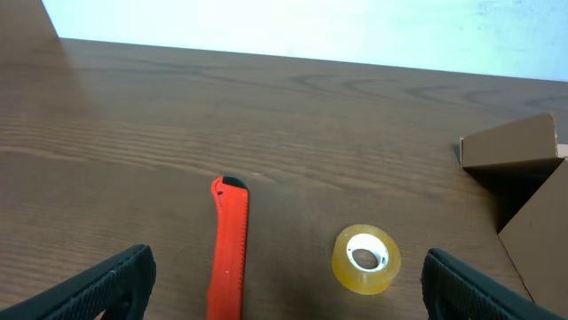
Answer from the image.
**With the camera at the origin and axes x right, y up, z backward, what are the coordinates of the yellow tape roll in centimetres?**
(6.3, -9.4, -22.3)

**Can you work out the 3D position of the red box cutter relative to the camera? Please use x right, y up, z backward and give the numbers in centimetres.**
(-5.6, -3.0, -28.3)

